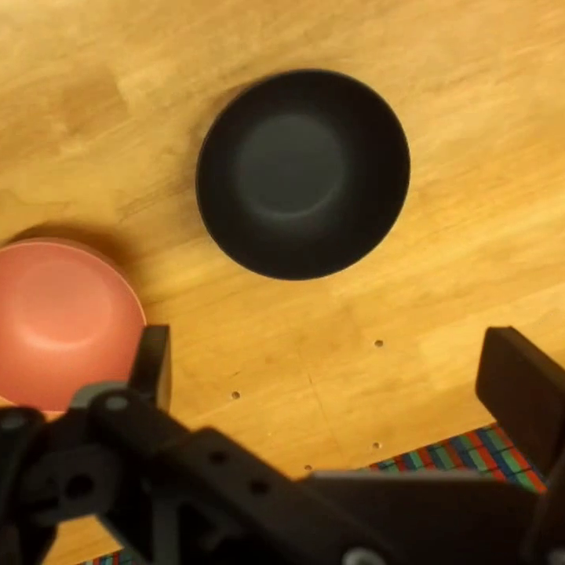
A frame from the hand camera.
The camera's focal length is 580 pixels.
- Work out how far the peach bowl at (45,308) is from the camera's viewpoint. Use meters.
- 0.563m
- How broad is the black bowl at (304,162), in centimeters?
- 17.6cm
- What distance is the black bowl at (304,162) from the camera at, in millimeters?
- 524mm
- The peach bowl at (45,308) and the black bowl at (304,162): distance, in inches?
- 11.2in
